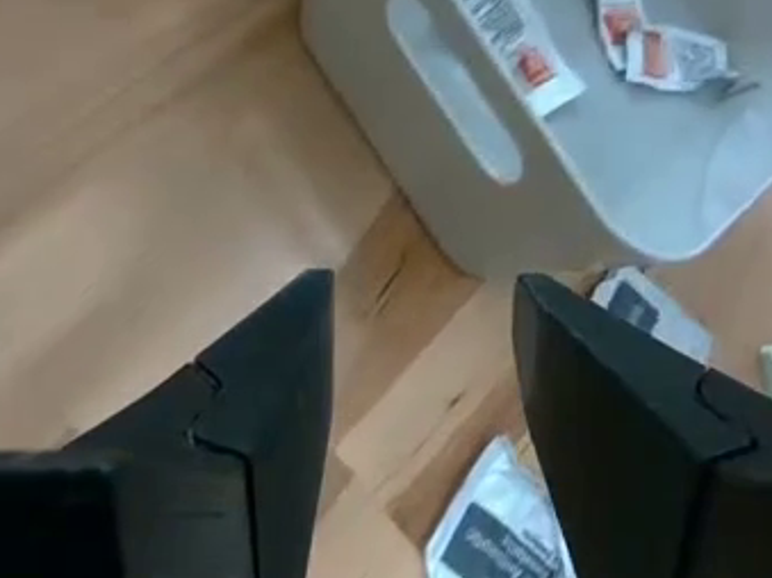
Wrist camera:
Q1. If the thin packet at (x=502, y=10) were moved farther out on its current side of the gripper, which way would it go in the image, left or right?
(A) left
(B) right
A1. B

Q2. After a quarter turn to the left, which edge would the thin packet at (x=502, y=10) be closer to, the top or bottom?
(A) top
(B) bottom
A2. A

